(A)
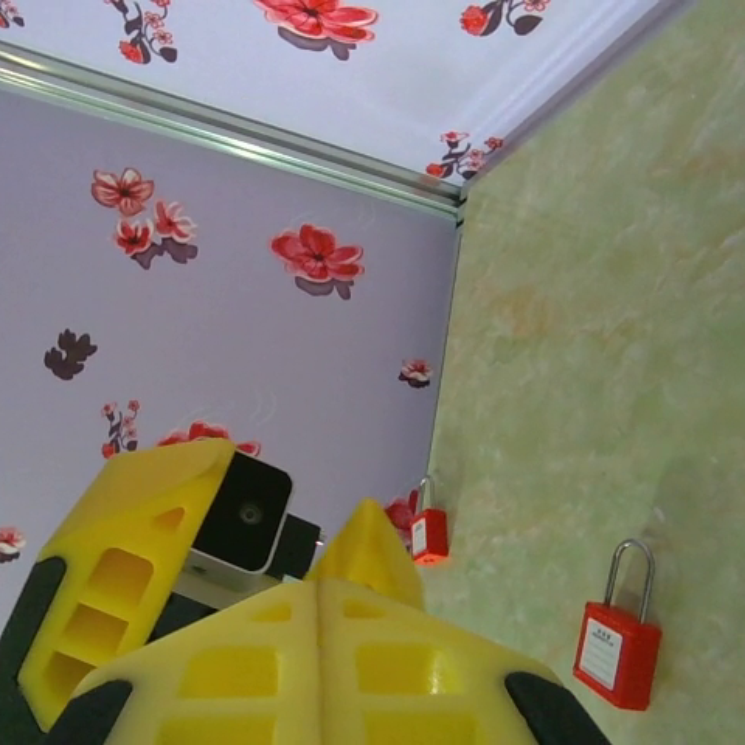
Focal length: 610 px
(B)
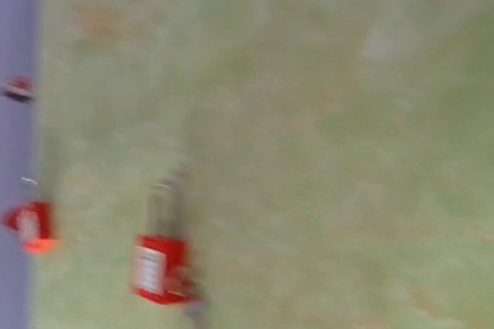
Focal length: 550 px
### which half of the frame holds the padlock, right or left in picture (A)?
right

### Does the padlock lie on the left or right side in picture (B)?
left

